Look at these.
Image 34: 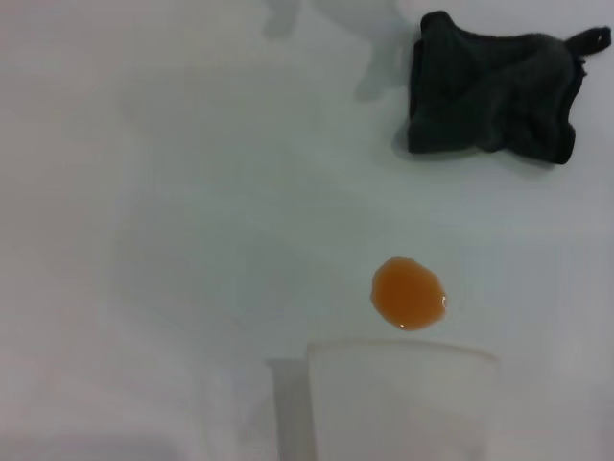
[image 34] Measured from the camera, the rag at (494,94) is 32.8 centimeters away.
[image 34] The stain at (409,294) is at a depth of 28.5 centimeters.
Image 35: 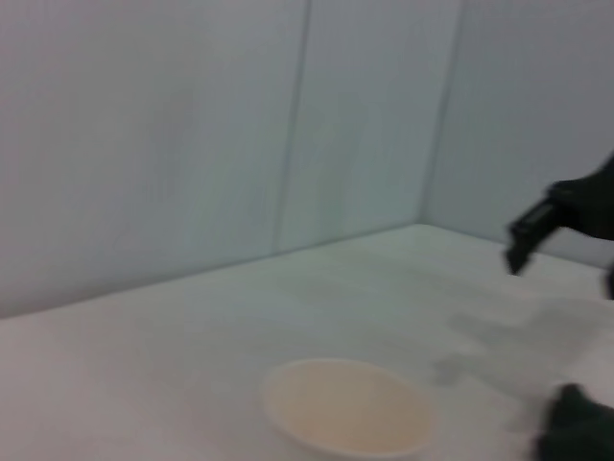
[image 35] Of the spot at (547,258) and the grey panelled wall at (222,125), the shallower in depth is the grey panelled wall at (222,125).
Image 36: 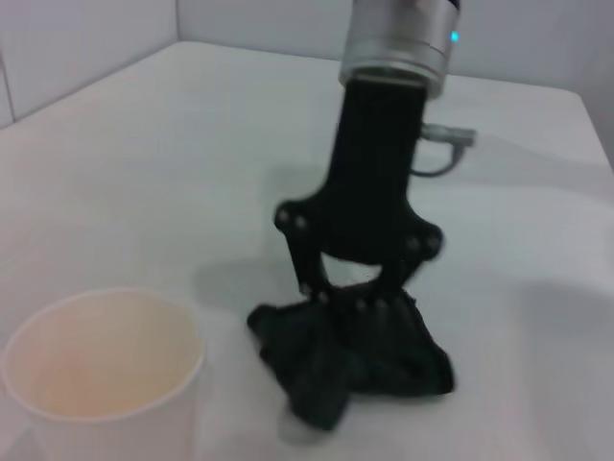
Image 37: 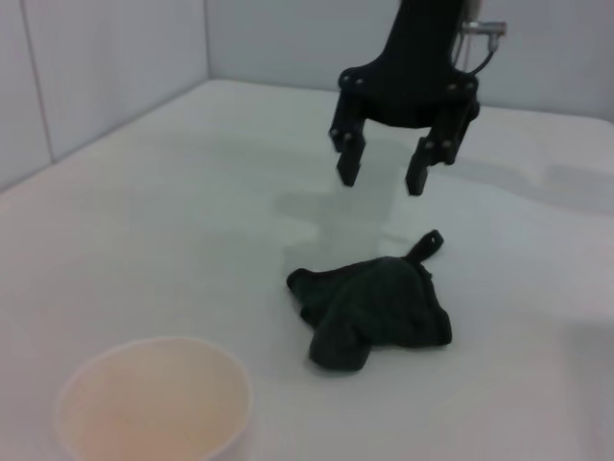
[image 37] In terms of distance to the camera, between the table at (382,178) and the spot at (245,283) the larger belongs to the table at (382,178).
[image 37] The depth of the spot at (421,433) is 31.5 centimeters.
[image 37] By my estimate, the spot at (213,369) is 24.3 centimeters from the camera.
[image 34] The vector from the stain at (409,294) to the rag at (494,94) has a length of 12.8 centimeters.
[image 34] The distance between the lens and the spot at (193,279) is 26.5 centimeters.
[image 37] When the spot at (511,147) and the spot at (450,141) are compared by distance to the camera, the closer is the spot at (450,141).
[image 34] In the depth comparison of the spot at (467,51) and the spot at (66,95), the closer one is the spot at (66,95).
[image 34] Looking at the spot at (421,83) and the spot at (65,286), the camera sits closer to the spot at (65,286).
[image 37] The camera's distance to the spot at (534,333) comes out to 39.3 centimeters.
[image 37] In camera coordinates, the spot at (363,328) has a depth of 36.8 centimeters.
